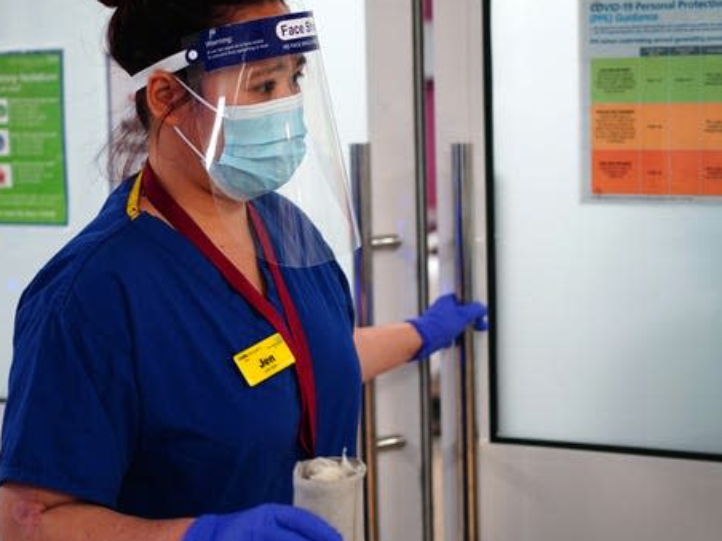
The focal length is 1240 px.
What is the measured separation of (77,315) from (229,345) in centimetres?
19

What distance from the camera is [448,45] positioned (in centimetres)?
209

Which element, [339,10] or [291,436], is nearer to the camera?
[291,436]

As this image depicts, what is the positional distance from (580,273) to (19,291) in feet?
3.69

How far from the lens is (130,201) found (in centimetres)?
157

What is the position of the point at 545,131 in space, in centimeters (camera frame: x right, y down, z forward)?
(31, -23, 206)

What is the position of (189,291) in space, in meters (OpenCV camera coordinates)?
(-0.21, 0.03, 1.54)

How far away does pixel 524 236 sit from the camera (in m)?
2.10

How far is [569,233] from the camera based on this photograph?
207 centimetres

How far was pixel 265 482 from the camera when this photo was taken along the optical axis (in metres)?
1.56

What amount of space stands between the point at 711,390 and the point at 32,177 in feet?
4.35

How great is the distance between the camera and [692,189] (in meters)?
1.97

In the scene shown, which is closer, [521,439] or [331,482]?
[331,482]

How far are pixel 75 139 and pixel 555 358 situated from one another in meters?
1.00

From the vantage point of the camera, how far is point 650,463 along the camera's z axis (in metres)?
2.04

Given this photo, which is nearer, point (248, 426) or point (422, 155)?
point (248, 426)

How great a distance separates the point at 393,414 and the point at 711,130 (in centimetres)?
73

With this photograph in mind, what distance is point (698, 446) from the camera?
2.04 m

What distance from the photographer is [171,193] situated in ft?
5.25

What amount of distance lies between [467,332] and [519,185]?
0.26 meters

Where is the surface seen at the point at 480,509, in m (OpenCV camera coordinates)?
(0.21, 0.41, 2.15)
